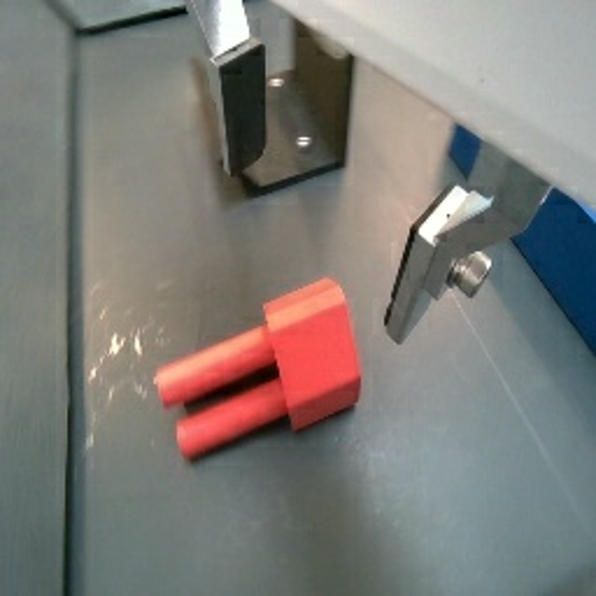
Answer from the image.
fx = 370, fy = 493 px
> Check if the point at <71, 406> is closer to camera than the point at <87, 559>.
No
> Work out which of the point at <336, 299> and the point at <362, 147> is closer to the camera.
point at <336, 299>
> Now find how far the point at <336, 299> is from the point at <466, 313>. (Unit: mm) Leave out the unit.
111
> In this picture, how far from the camera is the point at <466, 313>? (Unit: mm) Leave out the unit.
243
> What distance separates the point at <80, 208> from the camera? (Unit: mm) Leave out the unit.
297
